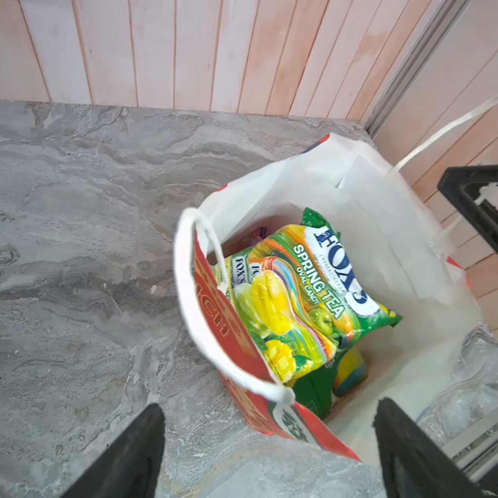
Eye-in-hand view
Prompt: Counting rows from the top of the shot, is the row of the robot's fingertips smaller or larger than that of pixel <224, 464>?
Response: smaller

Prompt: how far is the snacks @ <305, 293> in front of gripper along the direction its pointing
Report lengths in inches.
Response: 5.5

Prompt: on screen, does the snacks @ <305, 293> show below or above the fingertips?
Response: above

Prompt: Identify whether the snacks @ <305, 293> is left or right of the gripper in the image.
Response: right

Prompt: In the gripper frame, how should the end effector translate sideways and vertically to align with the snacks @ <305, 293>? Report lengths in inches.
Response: 1.3 to the right / 1.8 down

